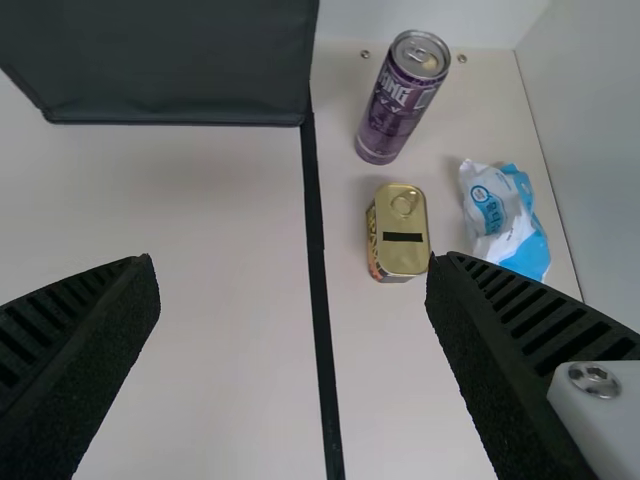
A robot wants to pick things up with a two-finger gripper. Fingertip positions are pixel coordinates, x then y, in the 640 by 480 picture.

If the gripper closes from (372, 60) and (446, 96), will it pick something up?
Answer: Yes

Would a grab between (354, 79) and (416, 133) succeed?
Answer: No

